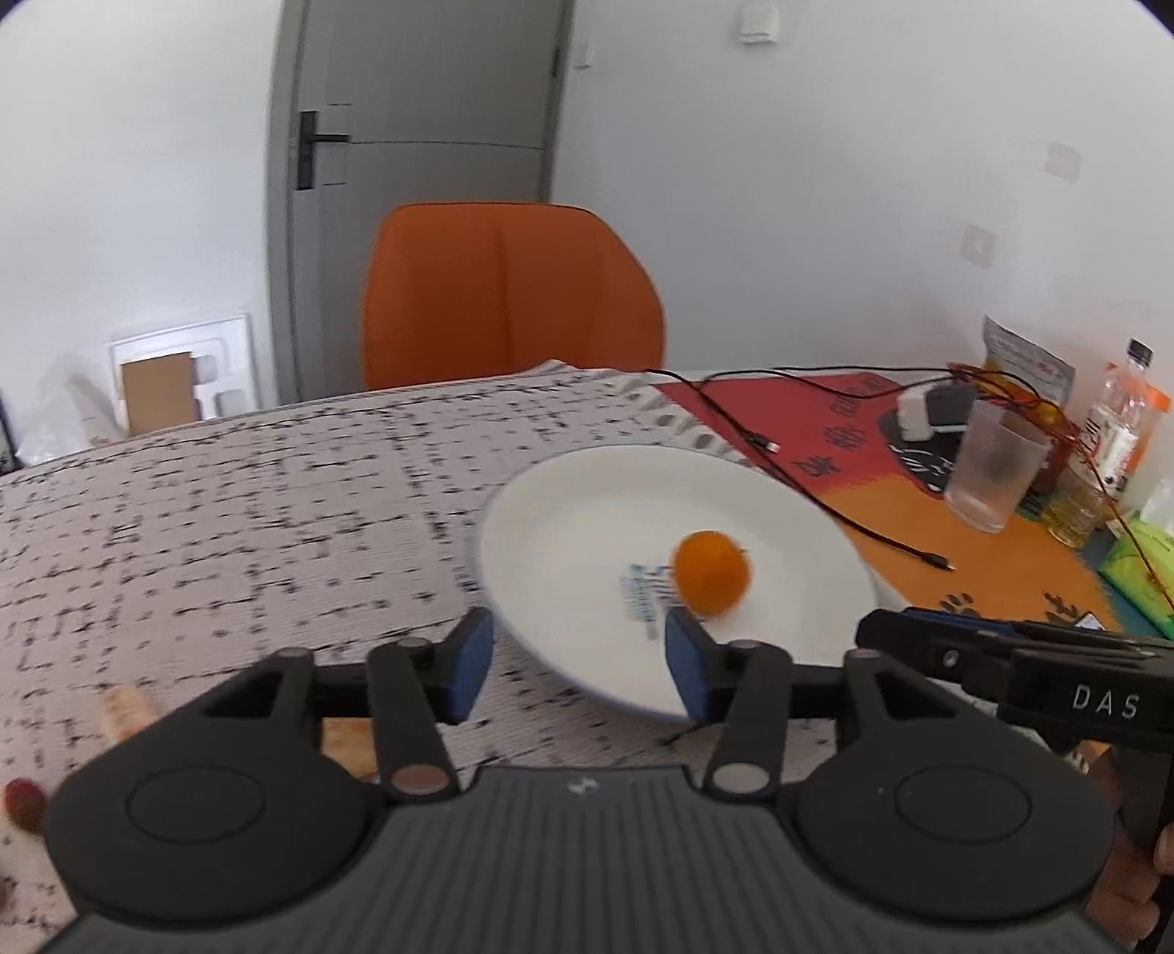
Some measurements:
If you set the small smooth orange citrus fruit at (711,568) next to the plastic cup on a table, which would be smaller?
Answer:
the small smooth orange citrus fruit
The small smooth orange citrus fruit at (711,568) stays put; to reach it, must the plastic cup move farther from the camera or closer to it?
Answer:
closer
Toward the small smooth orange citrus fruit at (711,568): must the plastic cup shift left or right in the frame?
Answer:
left
